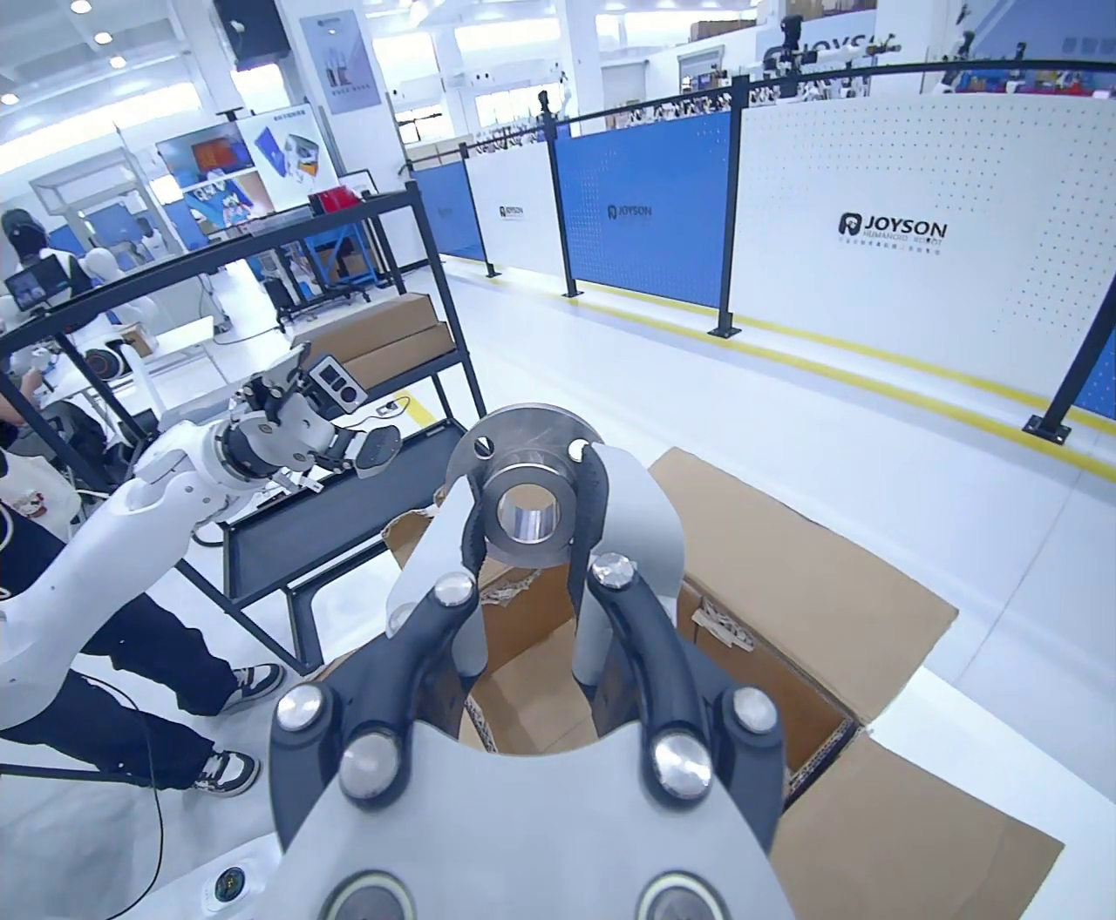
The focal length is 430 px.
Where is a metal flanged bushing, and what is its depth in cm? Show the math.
Position in the image: (520, 451)
Edges: (496, 557), (537, 404)
Size in the image = √((537 - 496)² + (557 - 404)²) = 158 px
Real size ≈ 5.0 cm
Distance from the camera = focal length · real size / size in the image = 430 · 5.0 / 158 = 13.6 cm
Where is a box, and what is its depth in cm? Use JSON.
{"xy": [788, 605], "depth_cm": 36.0}
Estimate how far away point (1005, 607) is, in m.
1.03
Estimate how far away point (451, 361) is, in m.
0.99
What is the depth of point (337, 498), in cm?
116.8
